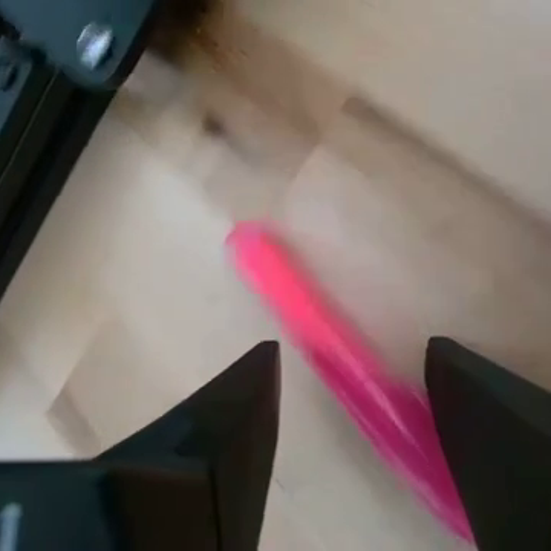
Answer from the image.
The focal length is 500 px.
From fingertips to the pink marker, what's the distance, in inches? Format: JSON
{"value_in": 0.4}
